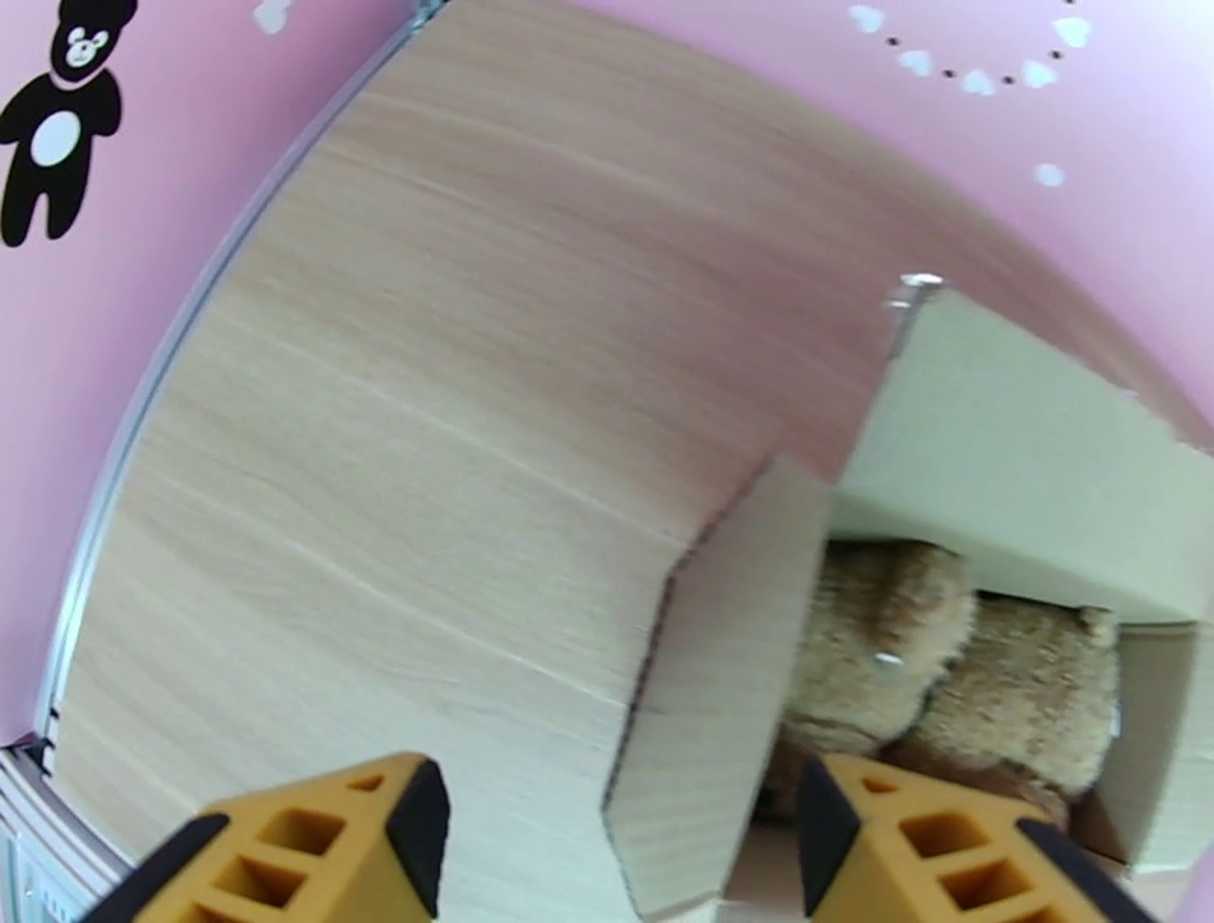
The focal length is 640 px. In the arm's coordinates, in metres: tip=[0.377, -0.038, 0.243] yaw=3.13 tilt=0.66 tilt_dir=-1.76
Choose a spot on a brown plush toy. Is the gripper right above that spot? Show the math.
Brown plush toy: pixel (891, 614)
Where the gripper would land: (557, 643)
Error right in the picture ≈ 0.101 m
Error up in the picture ≈ 0.019 m
Picture right, in the arm's axes = (cos(yaw), sin(yaw)) = (cos(3.13), sin(3.13)) = (-1.000, 0.012)
Picture up, in the arm's axes = (-sin(yaw), cos(yaw)) = (-0.012, -1.000)
Move = error right × picture right + error up × picture up = 0.101 × (-1.000, 0.012) + 0.019 × (-0.012, -1.000) = (-0.101, -0.018) m
Target = tip + move = (0.377, -0.038) + (-0.101, -0.018) = (0.276, -0.056) m
Distance to move = √((-0.101)² + (-0.018)²) = 0.103 m
Lined up (within 0.02 m)? 0.103 ≥ 0.02, so no
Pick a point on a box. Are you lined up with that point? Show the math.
Box: pixel (1000, 453)
Where the gripper would land: (557, 643)
Error right in the picture ≈ 0.123 m
Error up in the picture ≈ 0.066 m
Picture right, in the arm's axes = (cos(yaw), sin(yaw)) = (cos(3.13), sin(3.13)) = (-1.000, 0.012)
Picture up, in the arm's axes = (-sin(yaw), cos(yaw)) = (-0.012, -1.000)
Move = error right × picture right + error up × picture up = 0.123 × (-1.000, 0.012) + 0.066 × (-0.012, -1.000) = (-0.124, -0.065) m
Target = tip + move = (0.377, -0.038) + (-0.124, -0.065) = (0.253, -0.103) m
Distance to move = √((-0.124)² + (-0.065)²) = 0.140 m
Lined up (within 0.02 m)? 0.140 ≥ 0.02, so no
